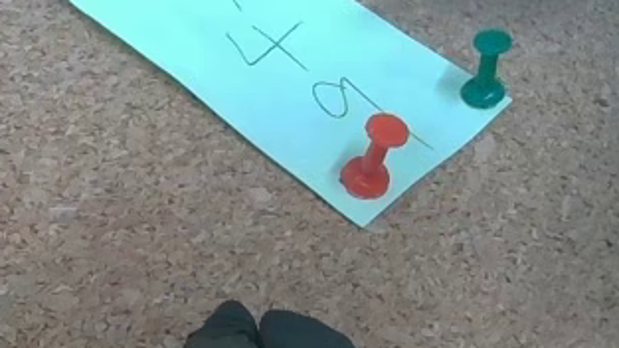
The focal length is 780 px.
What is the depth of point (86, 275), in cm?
11.1
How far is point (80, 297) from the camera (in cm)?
10.8
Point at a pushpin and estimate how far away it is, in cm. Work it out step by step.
Pixel: (364, 176)
Edges: (357, 197), (390, 115)
Span in the image = sqrt((390 - 357)**2 + (197 - 115)**2) = 88 px
Actual span ~ 1.5 cm
Depth = focal length * actual span / span in the image = 780 * 1.5 / 88 = 13.3 cm
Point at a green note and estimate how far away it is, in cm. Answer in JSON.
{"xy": [271, 48], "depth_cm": 15.0}
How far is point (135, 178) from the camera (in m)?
0.123
